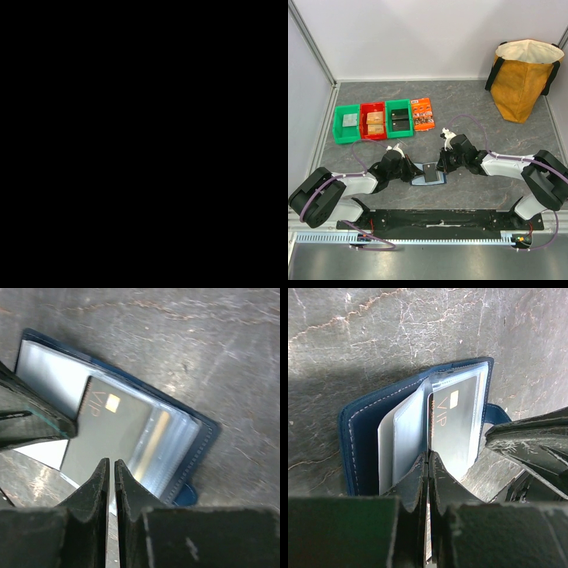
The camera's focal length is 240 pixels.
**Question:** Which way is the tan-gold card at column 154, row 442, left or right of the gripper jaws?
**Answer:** Going by the photo, right.

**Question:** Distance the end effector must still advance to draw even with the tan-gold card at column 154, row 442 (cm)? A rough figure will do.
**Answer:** Around 2 cm to go.

